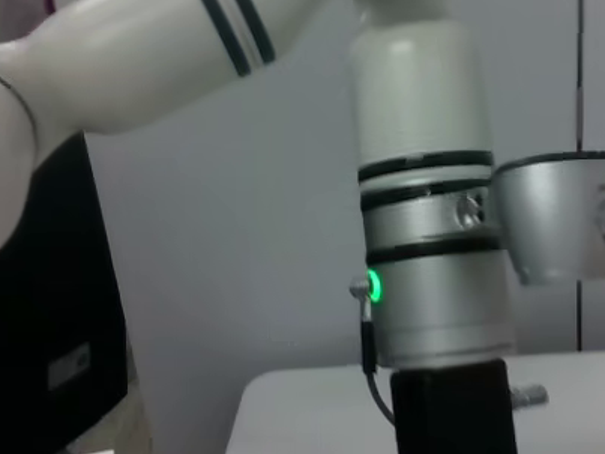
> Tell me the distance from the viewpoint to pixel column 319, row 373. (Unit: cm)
77.4 centimeters
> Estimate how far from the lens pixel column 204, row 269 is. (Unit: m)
0.784 meters
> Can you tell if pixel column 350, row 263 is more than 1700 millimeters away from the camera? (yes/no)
no
